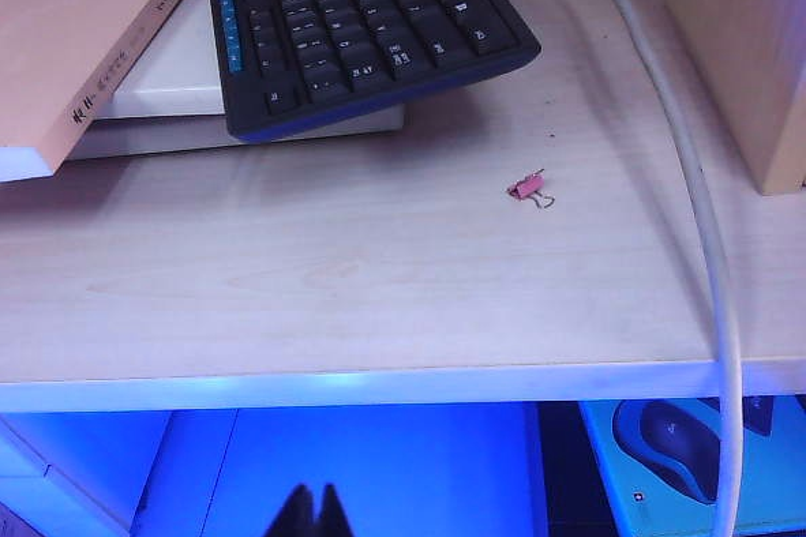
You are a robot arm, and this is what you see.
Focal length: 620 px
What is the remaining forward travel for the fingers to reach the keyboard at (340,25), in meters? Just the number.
0.260
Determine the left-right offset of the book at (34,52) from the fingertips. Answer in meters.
left 0.190
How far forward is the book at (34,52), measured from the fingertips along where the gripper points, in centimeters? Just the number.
29.2
